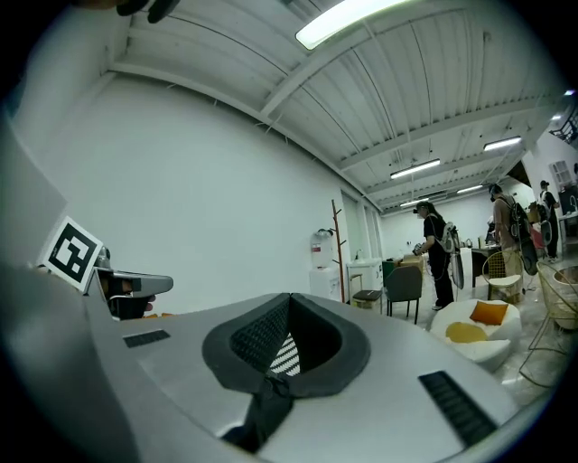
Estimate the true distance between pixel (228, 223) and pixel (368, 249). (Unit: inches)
About 150.7 inches, straight-line.

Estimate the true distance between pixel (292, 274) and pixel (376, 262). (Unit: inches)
About 73.5 inches, straight-line.

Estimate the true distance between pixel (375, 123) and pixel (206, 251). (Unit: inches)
About 112.3 inches, straight-line.

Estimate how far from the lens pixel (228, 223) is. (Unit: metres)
Estimated at 1.145 metres.

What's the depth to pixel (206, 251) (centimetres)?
Close to 96.6 centimetres.

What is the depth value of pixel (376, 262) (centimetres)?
I'd say 236.0 centimetres.

